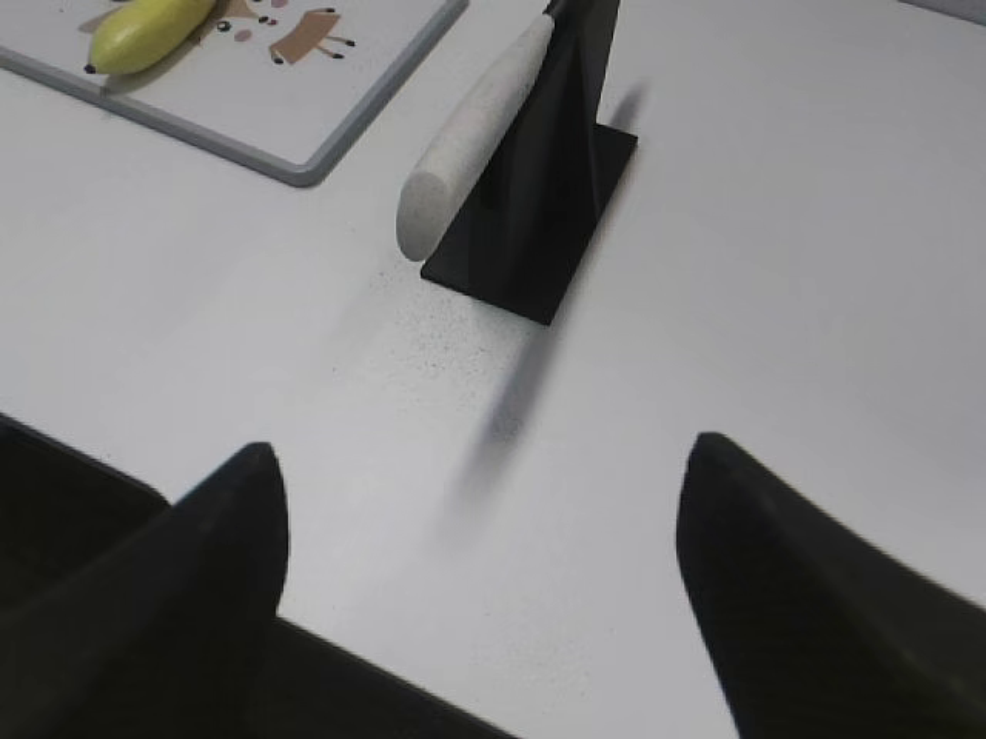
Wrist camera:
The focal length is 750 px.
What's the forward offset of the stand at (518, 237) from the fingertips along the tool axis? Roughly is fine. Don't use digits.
Twenty-seven centimetres.
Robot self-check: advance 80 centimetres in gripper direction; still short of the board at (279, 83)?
No.
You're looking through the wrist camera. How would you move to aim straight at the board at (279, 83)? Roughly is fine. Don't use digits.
Thirteen centimetres left and two centimetres up.
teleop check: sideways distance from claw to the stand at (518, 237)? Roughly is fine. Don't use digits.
Two centimetres right.
